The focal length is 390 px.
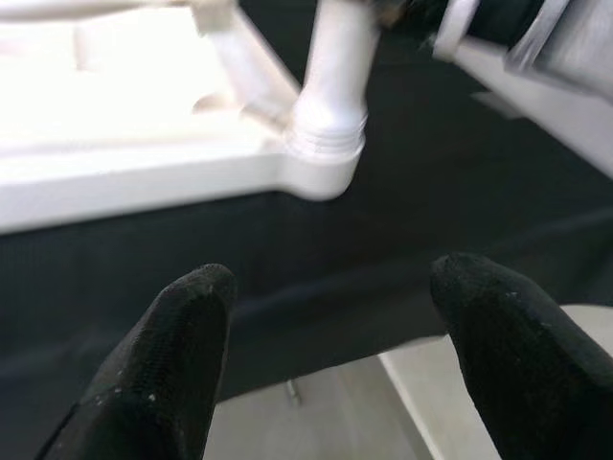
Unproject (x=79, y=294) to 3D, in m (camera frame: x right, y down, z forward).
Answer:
(-0.120, 0.034, 0.199)

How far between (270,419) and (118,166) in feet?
2.351

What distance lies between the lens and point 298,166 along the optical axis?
242mm

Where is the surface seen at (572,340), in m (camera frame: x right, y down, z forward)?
(0.042, 0.018, 0.061)

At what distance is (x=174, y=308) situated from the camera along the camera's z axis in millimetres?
73

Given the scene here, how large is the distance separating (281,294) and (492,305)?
158 mm

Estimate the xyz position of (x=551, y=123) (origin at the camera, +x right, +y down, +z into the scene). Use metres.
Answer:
(0.251, -0.112, 0.402)

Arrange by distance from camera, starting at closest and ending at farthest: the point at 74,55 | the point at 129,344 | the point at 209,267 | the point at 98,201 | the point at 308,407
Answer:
the point at 129,344
the point at 209,267
the point at 98,201
the point at 74,55
the point at 308,407

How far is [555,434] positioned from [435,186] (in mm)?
256

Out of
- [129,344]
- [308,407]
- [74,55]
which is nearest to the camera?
[129,344]

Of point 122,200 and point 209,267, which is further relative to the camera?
point 122,200

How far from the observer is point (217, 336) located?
0.084m

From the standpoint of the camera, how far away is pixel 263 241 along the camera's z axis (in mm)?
237

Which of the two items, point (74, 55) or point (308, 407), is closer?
point (74, 55)

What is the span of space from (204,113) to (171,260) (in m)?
0.104

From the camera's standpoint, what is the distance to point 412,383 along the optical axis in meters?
0.747

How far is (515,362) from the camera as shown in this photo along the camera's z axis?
0.220 feet

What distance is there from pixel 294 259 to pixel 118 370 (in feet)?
0.567

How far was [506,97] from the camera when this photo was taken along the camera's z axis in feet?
1.432

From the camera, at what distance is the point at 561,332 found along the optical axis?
0.063m

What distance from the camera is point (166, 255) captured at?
22.1 centimetres

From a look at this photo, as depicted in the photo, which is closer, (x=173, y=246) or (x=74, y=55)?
(x=173, y=246)
